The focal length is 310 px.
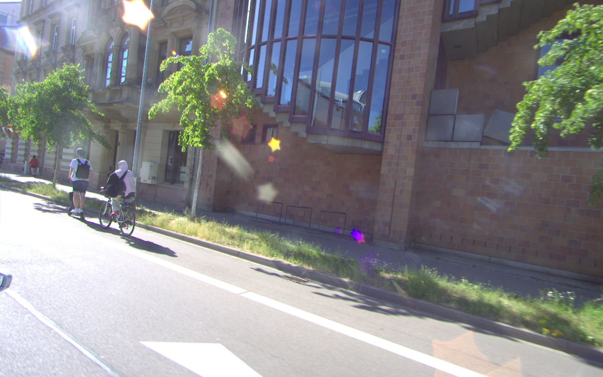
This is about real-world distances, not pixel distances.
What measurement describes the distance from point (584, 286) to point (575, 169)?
2.85 meters

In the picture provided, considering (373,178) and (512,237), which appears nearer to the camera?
(512,237)

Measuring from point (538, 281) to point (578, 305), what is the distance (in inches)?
72.5

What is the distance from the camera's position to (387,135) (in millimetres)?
9716

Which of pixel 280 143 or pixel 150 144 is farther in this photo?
pixel 150 144

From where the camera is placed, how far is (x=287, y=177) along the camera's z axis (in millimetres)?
12862

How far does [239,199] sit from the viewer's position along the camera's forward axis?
14233 millimetres

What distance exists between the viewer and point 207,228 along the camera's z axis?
8757 mm

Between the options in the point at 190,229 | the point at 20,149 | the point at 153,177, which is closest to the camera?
the point at 190,229

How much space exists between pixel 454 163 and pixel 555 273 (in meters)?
3.83

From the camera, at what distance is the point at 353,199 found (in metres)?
11.3

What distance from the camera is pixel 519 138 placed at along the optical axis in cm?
540

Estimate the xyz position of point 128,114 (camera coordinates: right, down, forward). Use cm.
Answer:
(-865, -396, 1539)

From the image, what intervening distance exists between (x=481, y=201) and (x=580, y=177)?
2.31 metres

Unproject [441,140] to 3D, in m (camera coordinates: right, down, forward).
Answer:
(4.40, -1.72, 9.81)

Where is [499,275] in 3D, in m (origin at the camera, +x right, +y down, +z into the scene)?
(4.82, 1.86, 7.62)

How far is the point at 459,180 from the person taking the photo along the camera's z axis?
9492mm

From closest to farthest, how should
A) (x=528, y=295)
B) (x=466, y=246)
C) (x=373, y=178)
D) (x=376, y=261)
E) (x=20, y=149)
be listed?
(x=528, y=295) → (x=376, y=261) → (x=466, y=246) → (x=373, y=178) → (x=20, y=149)

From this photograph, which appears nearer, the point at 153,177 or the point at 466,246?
the point at 466,246

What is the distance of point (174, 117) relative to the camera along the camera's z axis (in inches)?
563

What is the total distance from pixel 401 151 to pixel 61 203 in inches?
504

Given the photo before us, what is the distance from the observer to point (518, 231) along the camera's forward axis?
866cm

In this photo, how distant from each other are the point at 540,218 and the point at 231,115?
8904mm
